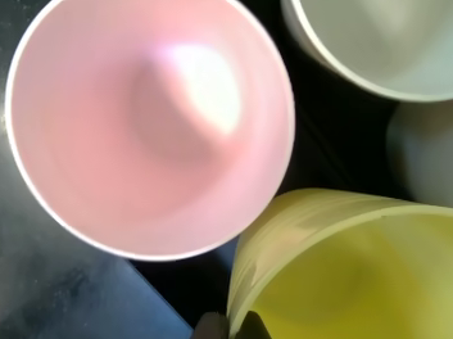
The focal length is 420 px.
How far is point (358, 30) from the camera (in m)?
0.179
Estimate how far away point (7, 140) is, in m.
0.193
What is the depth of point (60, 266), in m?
0.209
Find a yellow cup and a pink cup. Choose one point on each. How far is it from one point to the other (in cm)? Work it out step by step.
Yellow cup: pixel (410, 326), depth: about 14.1 cm
Pink cup: pixel (149, 114), depth: about 17.5 cm
Offset across the image: about 12.3 cm
Depth offset = 17.5 - 14.1 = 3.4 cm
Straight-line distance = sqrt(offset across the image^2 + depth offset^2) = sqrt(12.3^2 + 3.4^2) = 12.8 cm
